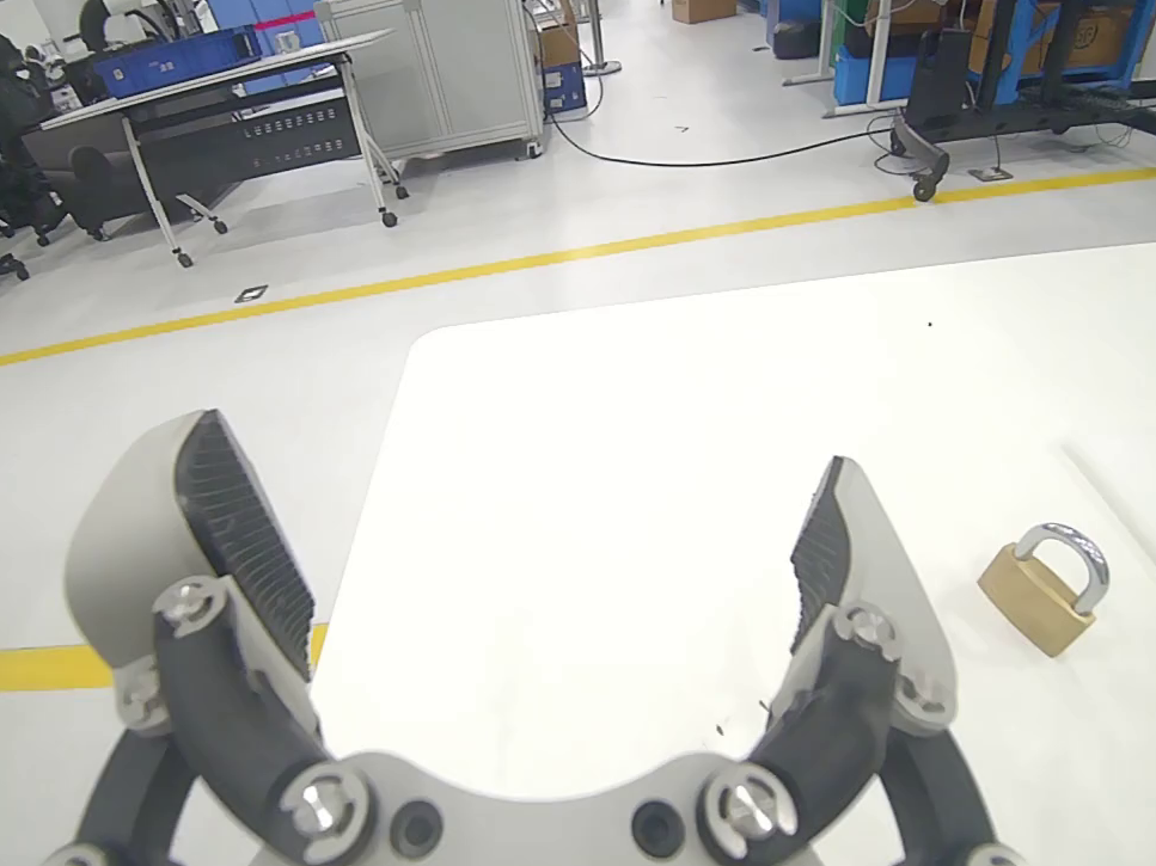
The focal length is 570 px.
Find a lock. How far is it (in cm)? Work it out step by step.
Position in the image: (1044, 600)
Edge pixels: (1011, 623), (1093, 541)
Apparent span = √((1093 - 1011)² + (623 - 541)²) = 116 px
True span ≈ 5.2 cm
Depth = focal length × true span / apparent span = 570 × 5.2 / 116 = 25.6 cm
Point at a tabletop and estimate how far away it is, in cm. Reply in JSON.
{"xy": [644, 428], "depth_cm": 39.4}
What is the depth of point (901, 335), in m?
0.416
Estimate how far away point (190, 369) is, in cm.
191.8
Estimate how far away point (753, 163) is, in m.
2.293
